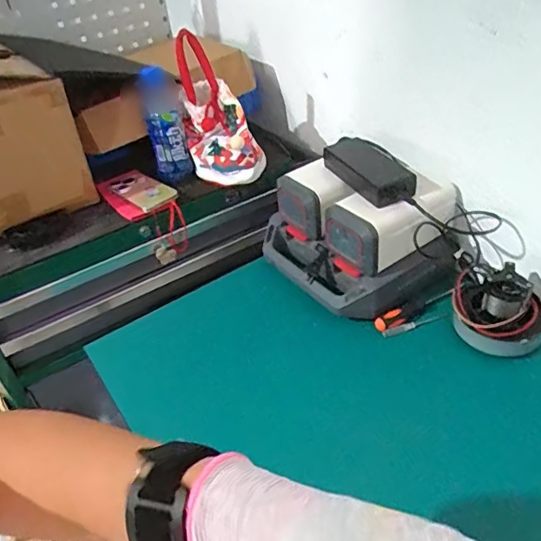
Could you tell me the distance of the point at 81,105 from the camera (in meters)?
0.913

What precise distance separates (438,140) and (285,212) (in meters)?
0.286

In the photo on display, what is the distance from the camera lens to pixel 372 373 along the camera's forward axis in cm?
82.4

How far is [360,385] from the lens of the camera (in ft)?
2.715

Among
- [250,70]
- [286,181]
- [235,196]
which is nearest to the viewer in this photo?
[286,181]

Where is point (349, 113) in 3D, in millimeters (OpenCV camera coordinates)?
(149, -296, 977)

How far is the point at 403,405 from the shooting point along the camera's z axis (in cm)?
81.3

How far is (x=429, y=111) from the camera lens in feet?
2.852

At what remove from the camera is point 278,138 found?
1169mm

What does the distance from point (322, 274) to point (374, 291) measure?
101 millimetres

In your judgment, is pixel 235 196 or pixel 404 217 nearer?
pixel 404 217

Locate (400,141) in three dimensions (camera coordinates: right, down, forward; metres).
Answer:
(0.231, -0.227, 0.918)

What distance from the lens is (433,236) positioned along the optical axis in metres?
0.872

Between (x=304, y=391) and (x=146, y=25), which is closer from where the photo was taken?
(x=304, y=391)

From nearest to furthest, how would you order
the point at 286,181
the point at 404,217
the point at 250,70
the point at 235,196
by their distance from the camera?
the point at 404,217, the point at 286,181, the point at 235,196, the point at 250,70

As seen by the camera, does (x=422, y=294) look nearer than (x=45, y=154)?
Yes

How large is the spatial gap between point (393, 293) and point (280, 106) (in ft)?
1.850

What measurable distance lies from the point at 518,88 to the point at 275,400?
59.7 centimetres

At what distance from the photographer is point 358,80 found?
929 mm

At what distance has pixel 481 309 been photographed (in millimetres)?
760

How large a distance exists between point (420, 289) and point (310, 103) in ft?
1.588

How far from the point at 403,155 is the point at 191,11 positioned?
2.736 ft

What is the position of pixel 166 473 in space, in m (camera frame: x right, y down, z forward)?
(-0.048, 0.094, 0.240)
